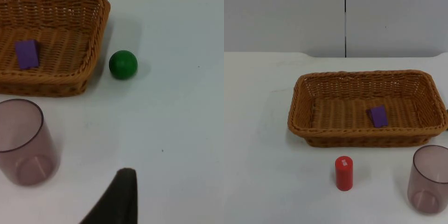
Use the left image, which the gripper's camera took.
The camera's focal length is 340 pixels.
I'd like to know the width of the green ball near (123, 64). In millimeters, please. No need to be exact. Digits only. 44
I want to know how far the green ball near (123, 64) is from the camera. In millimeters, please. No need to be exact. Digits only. 508
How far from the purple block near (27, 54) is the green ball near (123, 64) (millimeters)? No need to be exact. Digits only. 147
